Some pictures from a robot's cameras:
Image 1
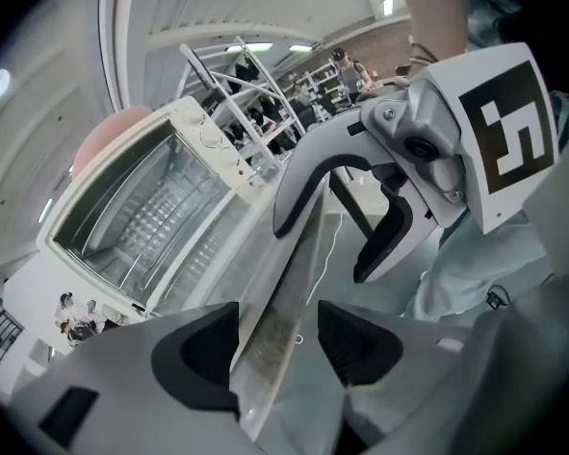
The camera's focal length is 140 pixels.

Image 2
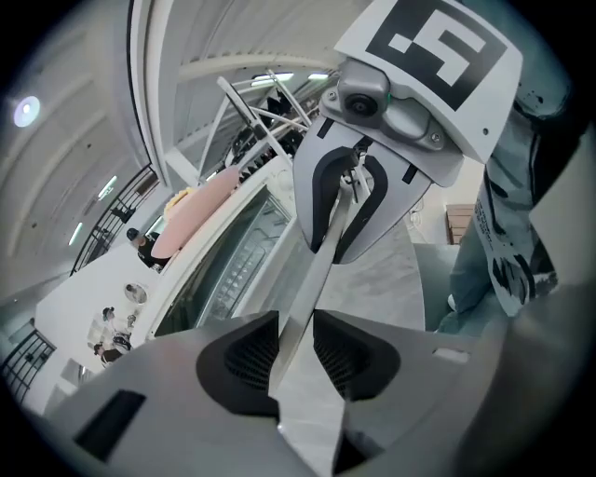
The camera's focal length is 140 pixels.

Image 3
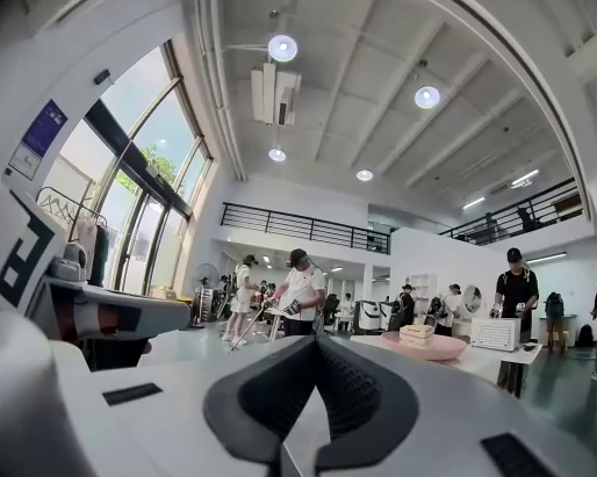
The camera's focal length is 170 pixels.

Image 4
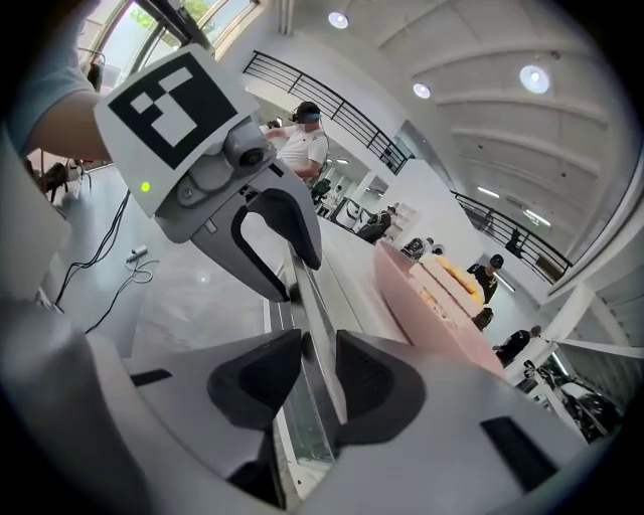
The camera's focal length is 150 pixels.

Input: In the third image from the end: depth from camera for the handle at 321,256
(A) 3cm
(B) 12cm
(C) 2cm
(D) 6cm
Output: (B)
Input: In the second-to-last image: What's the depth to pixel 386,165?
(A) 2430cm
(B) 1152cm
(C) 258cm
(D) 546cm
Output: (D)
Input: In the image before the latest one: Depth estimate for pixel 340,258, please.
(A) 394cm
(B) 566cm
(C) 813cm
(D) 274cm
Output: (B)
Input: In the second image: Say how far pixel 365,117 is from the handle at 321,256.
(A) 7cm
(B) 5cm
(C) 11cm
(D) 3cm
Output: (C)
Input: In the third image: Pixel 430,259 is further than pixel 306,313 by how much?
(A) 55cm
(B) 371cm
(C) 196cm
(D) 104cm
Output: (C)
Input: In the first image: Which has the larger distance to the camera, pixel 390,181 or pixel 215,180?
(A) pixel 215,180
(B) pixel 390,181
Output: (A)
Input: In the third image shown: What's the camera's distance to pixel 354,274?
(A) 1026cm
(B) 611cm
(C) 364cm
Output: (B)
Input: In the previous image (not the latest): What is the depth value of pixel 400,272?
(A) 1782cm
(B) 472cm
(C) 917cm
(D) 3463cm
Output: (B)
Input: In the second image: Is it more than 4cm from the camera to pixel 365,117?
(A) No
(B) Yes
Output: (B)
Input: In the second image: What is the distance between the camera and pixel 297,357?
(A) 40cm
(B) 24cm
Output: (B)
